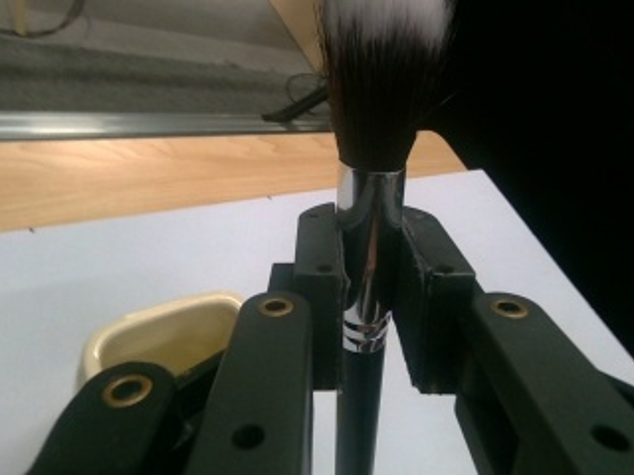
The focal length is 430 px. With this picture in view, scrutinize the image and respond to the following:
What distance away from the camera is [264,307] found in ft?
0.245

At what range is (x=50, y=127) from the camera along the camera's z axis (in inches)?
45.44

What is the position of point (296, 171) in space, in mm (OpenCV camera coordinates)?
(-24, -77, 503)

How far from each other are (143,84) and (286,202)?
1210mm

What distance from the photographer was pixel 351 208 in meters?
0.091

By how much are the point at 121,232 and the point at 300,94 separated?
1580 millimetres

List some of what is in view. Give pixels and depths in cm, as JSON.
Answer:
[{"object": "cup", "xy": [163, 331], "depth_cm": 21.0}, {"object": "ferrule", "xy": [371, 262], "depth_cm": 9.4}]

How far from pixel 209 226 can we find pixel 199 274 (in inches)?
1.94

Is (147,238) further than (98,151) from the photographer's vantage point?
No

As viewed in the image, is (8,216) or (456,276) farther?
(8,216)

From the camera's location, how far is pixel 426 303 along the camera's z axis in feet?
0.259

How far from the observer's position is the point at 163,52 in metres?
1.537

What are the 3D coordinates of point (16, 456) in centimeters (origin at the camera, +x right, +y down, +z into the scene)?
(-16.2, 11.8, 23.2)

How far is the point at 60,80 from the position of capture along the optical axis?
1.264 meters

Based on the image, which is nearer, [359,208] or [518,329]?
[518,329]

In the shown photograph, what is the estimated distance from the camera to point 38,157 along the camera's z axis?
360 mm

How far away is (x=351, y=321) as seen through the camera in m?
0.099

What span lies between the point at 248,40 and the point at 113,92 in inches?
28.10
